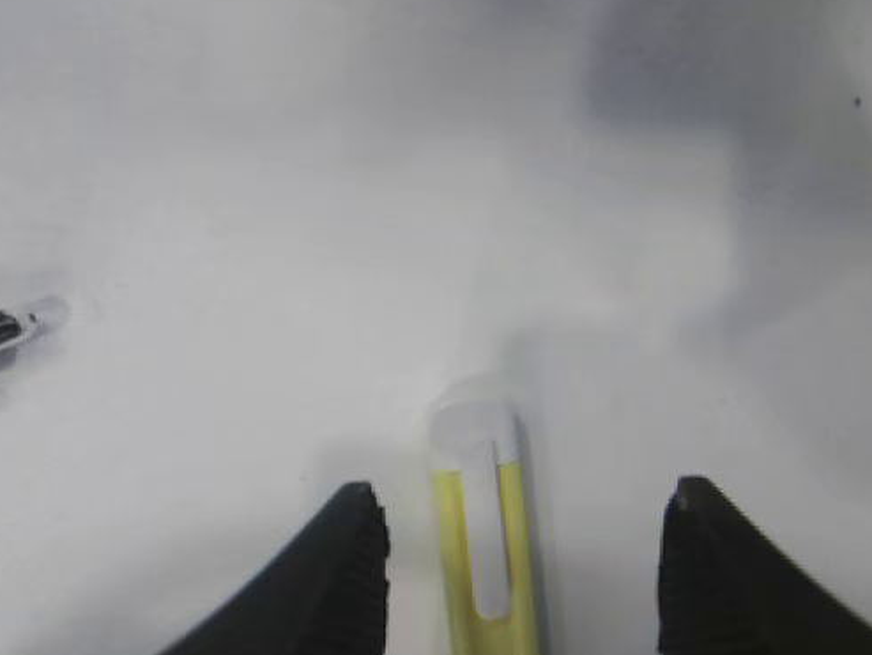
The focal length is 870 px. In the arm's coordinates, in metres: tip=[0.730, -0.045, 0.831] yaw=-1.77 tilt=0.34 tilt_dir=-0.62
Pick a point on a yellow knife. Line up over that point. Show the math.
Yellow knife: at (490, 622)
Going straight down, the gripper lands at: (492, 448)
Error right in the image ~ -0.001 m
Error up in the image ~ -0.029 m
Image right, in the arm's axes = (cos(yaw), sin(yaw)) = (cos(-1.77), sin(-1.77)) = (-0.198, -0.980)
Image up, in the arm's axes = (-sin(yaw), cos(yaw)) = (0.980, -0.198)
Move = error right * image right + error up * image up = -0.001 * (-0.198, -0.980) + (-0.029) * (0.980, -0.198) = (-0.028, 0.007) m
Target = tip + move = (0.730, -0.045) + (-0.028, 0.007) = (0.702, -0.038) m
Distance to move = sqrt((-0.028)**2 + 0.007**2) = 0.029 m
Lined up already (within 0.02 m)? 0.029 >= 0.02, so no
